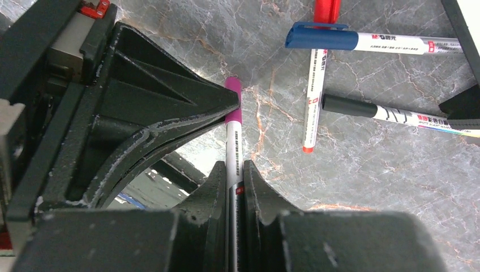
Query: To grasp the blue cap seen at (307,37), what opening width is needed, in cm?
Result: Approximately 1.4 centimeters
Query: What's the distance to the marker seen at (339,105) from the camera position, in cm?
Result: Approximately 18.1 centimeters
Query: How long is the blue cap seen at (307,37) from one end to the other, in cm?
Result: Approximately 4.1 centimeters
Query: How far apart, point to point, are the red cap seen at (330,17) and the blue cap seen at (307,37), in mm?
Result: Approximately 19 millimeters
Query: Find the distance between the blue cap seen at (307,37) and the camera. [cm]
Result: Approximately 14.0 centimeters
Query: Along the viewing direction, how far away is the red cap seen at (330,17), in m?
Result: Approximately 0.142 meters
